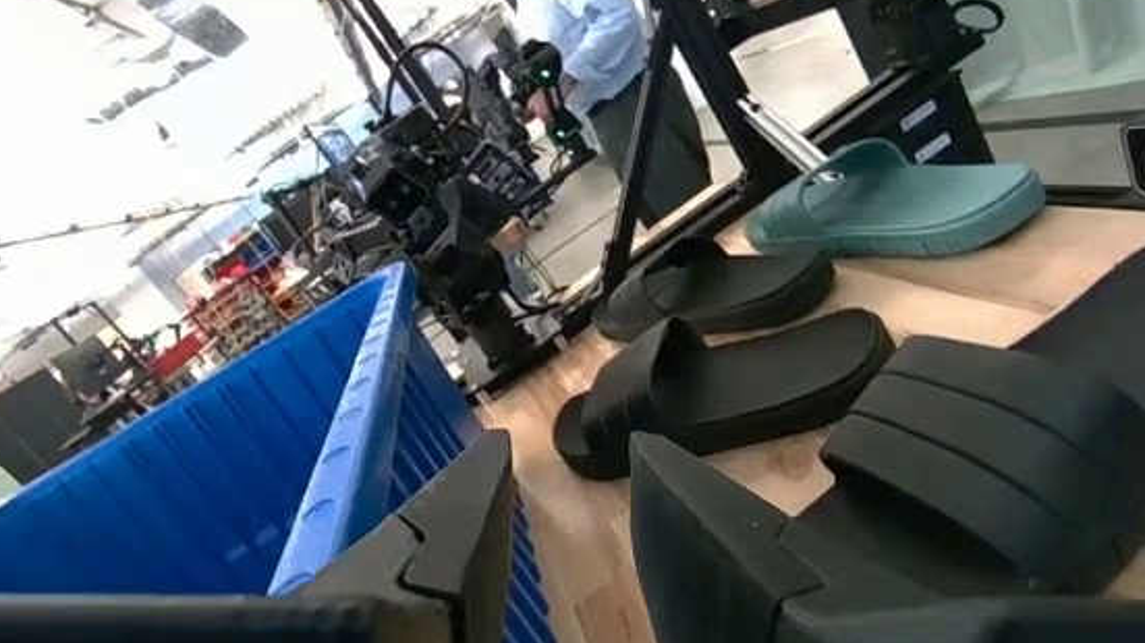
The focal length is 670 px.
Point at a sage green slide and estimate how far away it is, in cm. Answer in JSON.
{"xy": [876, 206], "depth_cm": 52.7}
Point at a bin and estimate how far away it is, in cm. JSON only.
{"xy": [235, 488], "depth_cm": 59.9}
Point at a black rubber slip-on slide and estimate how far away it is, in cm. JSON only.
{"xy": [733, 293], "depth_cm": 55.5}
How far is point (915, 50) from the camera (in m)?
0.777
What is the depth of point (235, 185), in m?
5.392
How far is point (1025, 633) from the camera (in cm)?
3.6
